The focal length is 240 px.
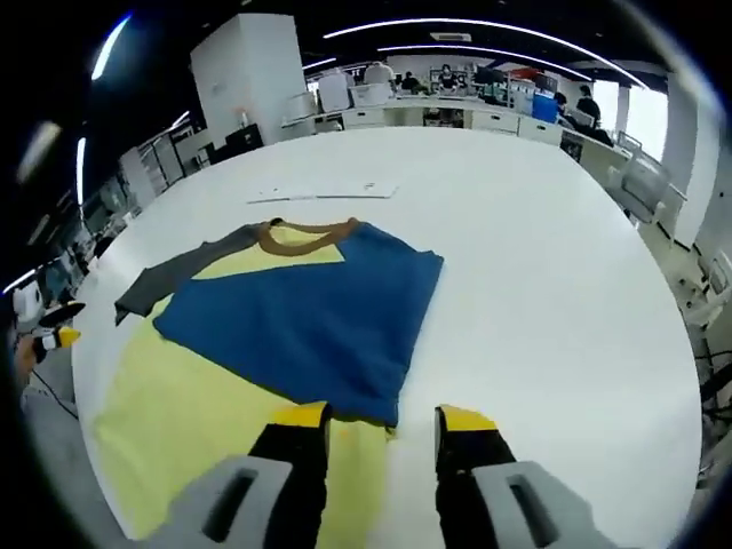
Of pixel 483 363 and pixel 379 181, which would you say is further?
pixel 379 181

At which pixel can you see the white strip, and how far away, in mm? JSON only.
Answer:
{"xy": [326, 192], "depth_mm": 365}

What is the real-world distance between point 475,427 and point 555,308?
15.0 cm

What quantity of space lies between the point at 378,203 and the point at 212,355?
27.4cm

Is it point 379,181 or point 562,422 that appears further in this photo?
point 379,181

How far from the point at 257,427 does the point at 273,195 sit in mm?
406

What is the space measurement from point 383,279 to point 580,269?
216 mm

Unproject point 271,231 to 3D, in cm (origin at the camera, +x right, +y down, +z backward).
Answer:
(-14.3, -8.4, -29.4)

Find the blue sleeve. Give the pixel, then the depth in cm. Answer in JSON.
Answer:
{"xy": [303, 315], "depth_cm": 19.3}

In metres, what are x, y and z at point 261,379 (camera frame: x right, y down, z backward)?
(-0.088, 0.064, -0.158)

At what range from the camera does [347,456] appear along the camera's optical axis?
0.121m

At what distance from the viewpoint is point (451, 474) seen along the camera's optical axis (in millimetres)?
60

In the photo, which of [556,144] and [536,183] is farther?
[556,144]

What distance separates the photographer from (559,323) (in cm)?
16.0

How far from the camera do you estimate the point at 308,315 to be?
19.2cm

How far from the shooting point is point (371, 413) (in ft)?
0.440

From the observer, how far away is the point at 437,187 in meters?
0.335

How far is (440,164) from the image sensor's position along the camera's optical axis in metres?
0.409

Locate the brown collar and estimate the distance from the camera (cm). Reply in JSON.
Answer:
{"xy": [303, 235], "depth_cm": 27.9}

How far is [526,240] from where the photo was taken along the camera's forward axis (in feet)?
0.761
